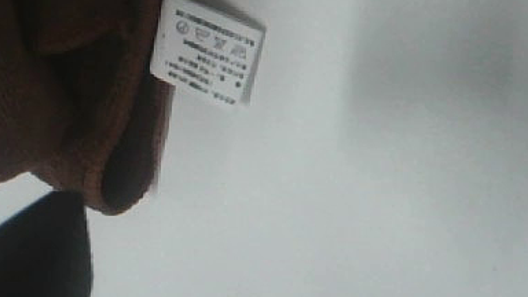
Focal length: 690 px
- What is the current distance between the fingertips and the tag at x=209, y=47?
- around 8.4 cm
